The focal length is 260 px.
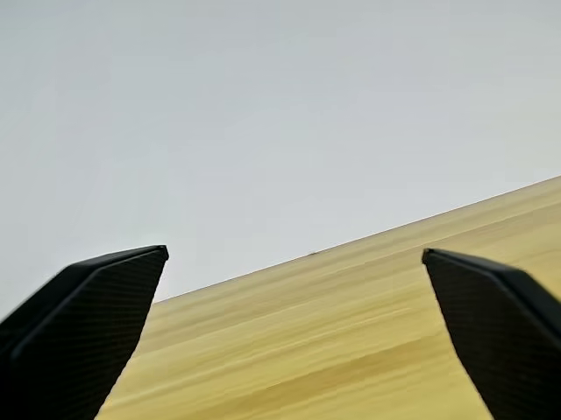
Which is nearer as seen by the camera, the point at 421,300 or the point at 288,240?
the point at 421,300

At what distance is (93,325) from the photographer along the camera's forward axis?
0.06m

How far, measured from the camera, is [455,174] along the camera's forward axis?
2.468 ft

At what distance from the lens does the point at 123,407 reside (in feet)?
1.04

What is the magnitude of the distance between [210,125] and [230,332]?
21.10 inches

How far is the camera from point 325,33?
0.68 m

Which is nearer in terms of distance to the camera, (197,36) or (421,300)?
(421,300)

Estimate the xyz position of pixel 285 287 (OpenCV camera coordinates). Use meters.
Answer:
(0.000, 0.129, 0.568)

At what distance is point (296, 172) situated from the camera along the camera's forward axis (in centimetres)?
74.4

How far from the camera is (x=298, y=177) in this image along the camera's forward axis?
0.75 meters

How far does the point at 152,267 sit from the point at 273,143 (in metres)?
0.69

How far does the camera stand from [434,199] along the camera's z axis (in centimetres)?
76.7

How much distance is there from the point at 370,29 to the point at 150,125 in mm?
622

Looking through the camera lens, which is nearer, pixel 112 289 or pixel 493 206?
pixel 112 289

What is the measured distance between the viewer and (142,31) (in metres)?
0.66

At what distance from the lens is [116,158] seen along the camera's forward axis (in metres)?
0.71

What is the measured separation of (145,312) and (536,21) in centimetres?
105.5

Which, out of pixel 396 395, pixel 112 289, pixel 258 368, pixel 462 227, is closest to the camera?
pixel 112 289

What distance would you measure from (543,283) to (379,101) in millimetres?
570

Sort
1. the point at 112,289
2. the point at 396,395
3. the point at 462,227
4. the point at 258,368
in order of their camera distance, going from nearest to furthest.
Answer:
the point at 112,289 → the point at 396,395 → the point at 258,368 → the point at 462,227

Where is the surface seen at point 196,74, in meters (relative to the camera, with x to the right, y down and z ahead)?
(-0.229, -0.395, 0.687)

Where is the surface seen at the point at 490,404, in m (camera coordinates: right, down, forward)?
(0.048, 0.042, 0.062)

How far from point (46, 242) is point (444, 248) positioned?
0.98 metres
